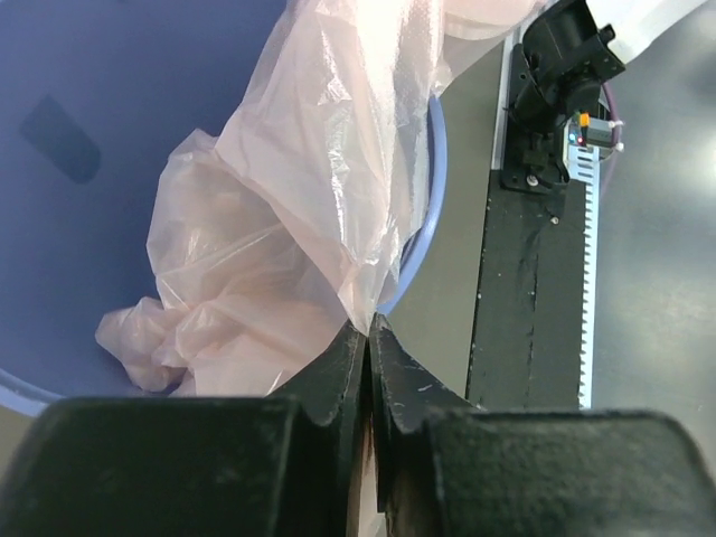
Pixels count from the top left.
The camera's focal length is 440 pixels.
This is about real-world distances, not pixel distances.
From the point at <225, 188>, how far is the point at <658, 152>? About 54.8 centimeters apart.
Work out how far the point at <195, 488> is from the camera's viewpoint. I'd estimate 3.1 centimeters.
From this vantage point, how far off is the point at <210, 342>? It's about 18.4 centimeters away.
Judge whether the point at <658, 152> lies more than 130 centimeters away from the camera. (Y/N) N
